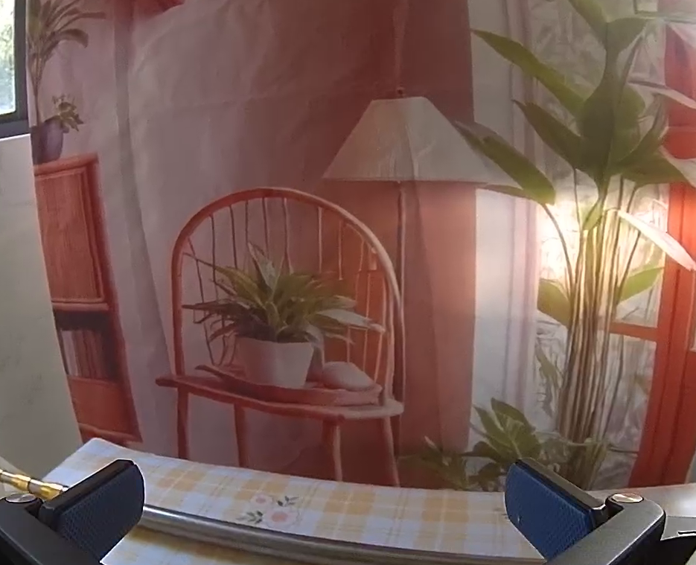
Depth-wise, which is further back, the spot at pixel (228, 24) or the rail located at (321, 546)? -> the spot at pixel (228, 24)
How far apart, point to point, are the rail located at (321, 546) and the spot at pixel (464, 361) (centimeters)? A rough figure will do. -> ~44 cm
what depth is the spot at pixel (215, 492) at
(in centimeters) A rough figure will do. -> ~61 cm
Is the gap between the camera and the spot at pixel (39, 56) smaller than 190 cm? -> yes
